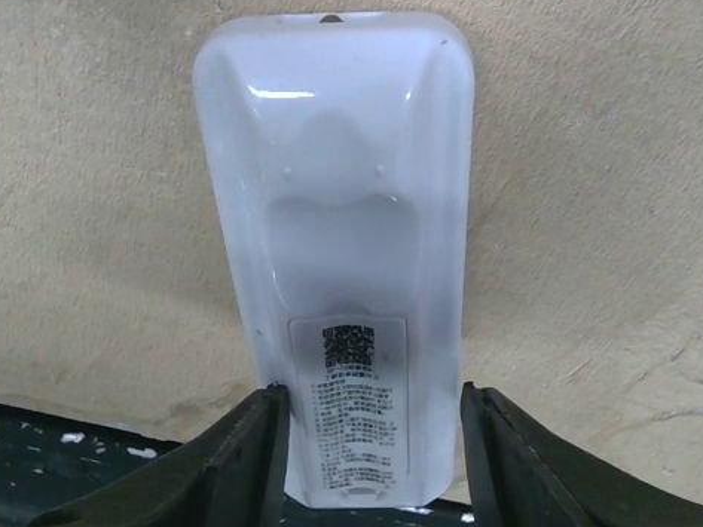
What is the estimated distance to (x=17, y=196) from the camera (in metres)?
0.145

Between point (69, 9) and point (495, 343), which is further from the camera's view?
point (495, 343)

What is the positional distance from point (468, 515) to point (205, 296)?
0.116m

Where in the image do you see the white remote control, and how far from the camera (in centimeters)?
(354, 238), 12.1 centimeters

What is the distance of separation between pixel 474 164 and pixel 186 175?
0.061 m

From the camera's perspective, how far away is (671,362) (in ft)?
0.543

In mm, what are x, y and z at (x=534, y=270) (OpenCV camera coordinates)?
(43, 2, 150)

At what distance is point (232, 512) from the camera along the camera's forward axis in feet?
0.301

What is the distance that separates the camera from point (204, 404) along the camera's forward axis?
184 millimetres

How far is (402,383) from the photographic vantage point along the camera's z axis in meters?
0.141

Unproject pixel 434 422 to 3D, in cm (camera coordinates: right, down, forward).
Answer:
(2.0, 3.8, 15.1)

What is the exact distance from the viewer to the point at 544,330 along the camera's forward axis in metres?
0.161

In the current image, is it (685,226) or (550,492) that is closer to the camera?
(550,492)

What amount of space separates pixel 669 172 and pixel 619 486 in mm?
78

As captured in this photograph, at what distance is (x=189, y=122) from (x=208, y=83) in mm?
25

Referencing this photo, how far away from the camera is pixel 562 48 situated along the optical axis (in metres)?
0.119

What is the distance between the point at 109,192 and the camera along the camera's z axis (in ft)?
0.471

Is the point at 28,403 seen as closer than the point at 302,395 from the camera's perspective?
No
